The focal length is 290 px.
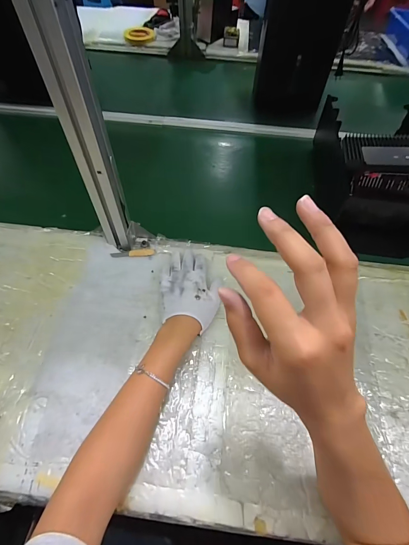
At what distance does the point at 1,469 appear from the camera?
0.372 meters

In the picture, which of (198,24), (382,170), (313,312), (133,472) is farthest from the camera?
(198,24)

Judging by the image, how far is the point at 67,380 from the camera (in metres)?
0.433

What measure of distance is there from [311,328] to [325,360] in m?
0.022

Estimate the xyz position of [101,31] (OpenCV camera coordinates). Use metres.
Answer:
(-0.400, -0.935, 1.128)

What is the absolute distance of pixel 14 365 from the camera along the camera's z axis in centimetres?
44.1

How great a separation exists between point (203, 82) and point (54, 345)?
1.087 meters

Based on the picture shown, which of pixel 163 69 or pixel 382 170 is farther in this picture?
pixel 163 69

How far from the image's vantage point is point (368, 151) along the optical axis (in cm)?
49.7

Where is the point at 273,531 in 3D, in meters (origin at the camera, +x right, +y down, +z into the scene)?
(0.082, 0.310, 0.347)

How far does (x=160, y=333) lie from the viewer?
43.1cm

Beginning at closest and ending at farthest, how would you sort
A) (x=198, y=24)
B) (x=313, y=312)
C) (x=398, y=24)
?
(x=313, y=312), (x=198, y=24), (x=398, y=24)

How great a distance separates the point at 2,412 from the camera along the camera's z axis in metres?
0.406

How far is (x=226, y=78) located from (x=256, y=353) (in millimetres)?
1177

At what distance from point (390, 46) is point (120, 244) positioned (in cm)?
136.2

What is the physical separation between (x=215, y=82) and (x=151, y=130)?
0.494 metres

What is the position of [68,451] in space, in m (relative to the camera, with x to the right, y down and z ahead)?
(-0.180, 0.237, 0.385)

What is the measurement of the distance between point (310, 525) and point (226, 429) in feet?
0.461

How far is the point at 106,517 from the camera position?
1.039 ft

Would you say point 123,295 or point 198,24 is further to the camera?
point 198,24

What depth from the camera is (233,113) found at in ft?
3.768

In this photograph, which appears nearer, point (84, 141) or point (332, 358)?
point (332, 358)

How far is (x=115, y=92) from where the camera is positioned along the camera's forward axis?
114.5 centimetres
